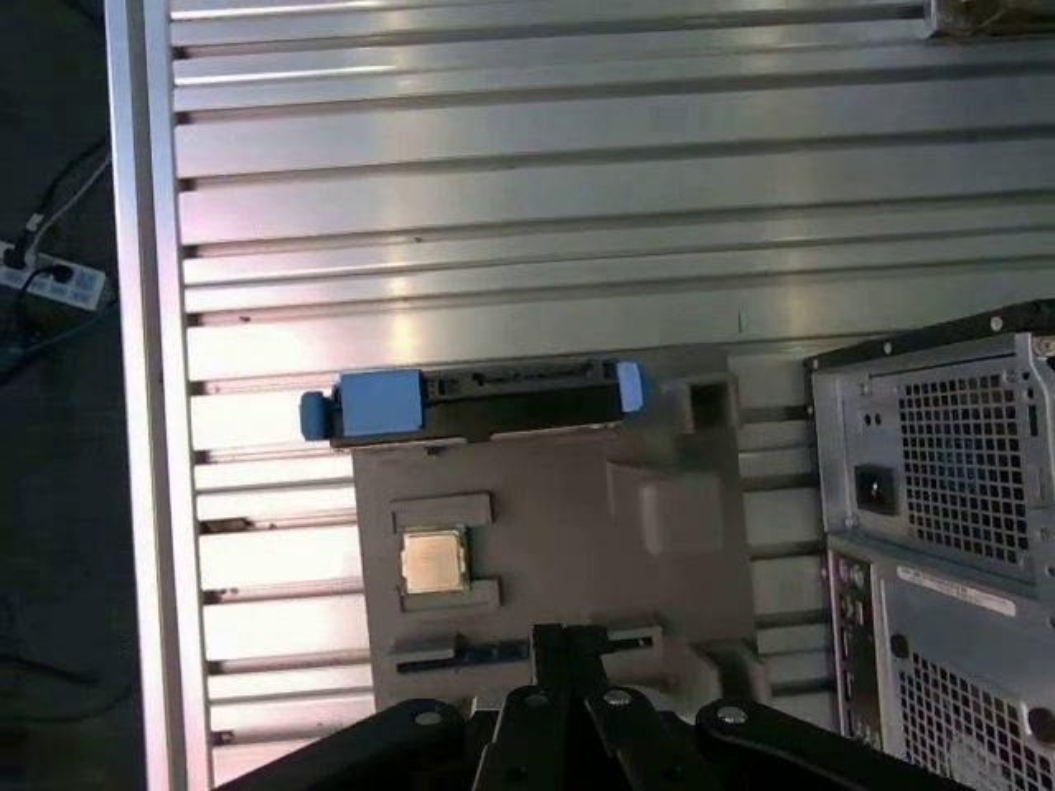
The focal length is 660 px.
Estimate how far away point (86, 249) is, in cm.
120.4
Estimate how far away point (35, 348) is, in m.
1.178
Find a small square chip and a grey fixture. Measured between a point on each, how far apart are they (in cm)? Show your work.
Small square chip: at (432, 562), depth ≈ 35.3 cm
Grey fixture: at (561, 496), depth ≈ 36.8 cm
Gap in the image plane ≈ 7.8 cm
Depth gap = 36.8 − 35.3 = 1.5 cm
Total distance = √(gap in the image plane² + depth gap²) = √(7.8² + 1.5²) = 7.9 cm
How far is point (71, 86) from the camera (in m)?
1.222
